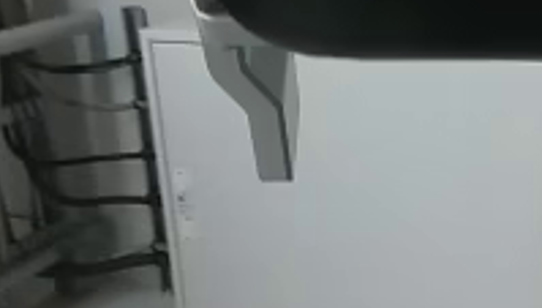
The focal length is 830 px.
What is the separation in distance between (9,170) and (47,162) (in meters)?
0.092

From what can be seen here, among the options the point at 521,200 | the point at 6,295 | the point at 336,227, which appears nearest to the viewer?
the point at 521,200

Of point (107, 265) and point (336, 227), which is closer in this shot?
point (336, 227)

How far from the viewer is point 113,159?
6.662 feet

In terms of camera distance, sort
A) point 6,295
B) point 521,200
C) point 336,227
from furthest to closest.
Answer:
point 6,295
point 336,227
point 521,200

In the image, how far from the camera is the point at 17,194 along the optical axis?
82.50 inches

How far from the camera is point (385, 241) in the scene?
4.904 feet

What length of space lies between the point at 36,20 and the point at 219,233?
2.490 feet

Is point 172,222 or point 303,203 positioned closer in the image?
point 303,203

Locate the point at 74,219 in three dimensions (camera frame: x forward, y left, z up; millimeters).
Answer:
(2118, 474, -158)

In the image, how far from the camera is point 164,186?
5.598 feet

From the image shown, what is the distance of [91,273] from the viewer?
6.772ft

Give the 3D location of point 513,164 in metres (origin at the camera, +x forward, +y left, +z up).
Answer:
(1.324, -0.397, -0.019)

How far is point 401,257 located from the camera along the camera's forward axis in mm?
1490

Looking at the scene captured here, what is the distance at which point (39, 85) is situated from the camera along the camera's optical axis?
2029 millimetres

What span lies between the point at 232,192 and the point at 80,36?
0.648 metres

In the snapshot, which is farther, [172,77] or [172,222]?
[172,222]

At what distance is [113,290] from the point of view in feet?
7.066

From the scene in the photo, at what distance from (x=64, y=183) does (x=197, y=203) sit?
58.2cm

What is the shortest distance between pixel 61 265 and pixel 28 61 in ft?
1.632

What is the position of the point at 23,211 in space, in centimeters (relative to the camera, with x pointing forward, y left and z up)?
(211.0, 59.2, -13.6)

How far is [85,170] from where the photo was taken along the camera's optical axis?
2.095 meters

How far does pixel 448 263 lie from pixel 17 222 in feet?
3.661
